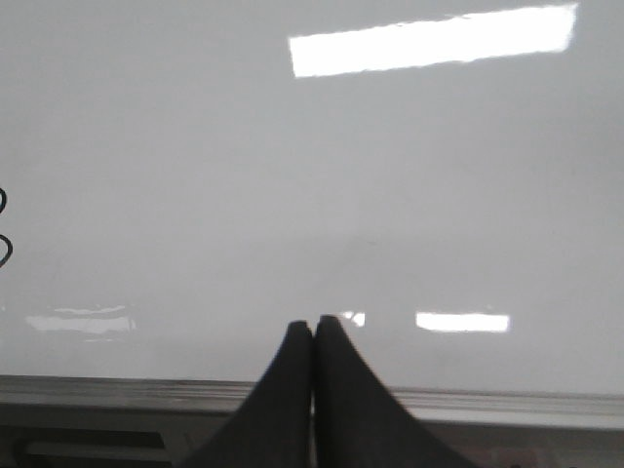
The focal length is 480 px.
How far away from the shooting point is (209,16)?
0.332m

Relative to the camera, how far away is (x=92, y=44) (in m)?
0.344

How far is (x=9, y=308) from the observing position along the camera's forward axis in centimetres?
33.1

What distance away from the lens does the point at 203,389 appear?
302 mm

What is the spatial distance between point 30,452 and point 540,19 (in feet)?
1.701

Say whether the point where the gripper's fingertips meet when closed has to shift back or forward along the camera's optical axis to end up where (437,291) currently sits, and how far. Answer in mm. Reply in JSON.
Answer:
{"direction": "forward", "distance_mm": 168}

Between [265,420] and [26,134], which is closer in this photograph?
[265,420]

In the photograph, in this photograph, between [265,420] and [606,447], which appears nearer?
[265,420]

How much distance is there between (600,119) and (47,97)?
0.365 m

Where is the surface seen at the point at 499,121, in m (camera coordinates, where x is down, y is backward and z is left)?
(-0.062, -0.290, -0.111)

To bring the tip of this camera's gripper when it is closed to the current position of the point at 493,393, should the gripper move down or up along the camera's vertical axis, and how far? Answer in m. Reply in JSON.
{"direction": "down", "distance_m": 0.065}

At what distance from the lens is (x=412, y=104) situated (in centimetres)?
30.1

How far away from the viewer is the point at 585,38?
11.35 inches

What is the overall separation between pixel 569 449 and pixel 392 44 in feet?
0.865

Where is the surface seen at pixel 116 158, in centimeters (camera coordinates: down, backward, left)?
(-4.5, -33.0, 13.7)

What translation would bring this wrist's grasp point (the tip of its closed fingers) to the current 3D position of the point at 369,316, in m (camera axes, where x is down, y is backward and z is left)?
(0.025, -0.174, -0.032)

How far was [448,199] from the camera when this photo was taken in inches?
11.41

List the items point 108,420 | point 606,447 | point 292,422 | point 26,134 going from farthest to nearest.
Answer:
point 26,134, point 108,420, point 606,447, point 292,422

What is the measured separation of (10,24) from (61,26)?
44 millimetres

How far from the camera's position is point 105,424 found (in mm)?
318

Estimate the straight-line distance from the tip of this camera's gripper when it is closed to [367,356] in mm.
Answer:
181

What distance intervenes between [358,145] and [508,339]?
14.6cm

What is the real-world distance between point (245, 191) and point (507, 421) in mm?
207

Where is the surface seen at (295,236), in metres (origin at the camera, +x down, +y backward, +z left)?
(0.008, -0.304, 0.013)

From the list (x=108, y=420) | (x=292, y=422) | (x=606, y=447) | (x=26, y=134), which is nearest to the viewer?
(x=292, y=422)

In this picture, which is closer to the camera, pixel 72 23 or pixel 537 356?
pixel 537 356

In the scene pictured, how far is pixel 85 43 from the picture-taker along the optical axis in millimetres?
345
